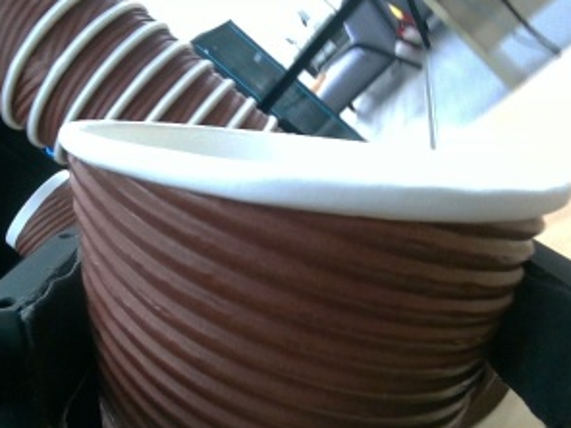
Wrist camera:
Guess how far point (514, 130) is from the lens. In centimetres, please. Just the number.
36.9
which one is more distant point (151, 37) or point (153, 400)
point (151, 37)
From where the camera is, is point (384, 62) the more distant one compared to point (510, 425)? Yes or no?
yes
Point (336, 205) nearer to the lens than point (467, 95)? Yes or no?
yes
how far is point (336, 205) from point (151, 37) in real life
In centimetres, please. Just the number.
16.8
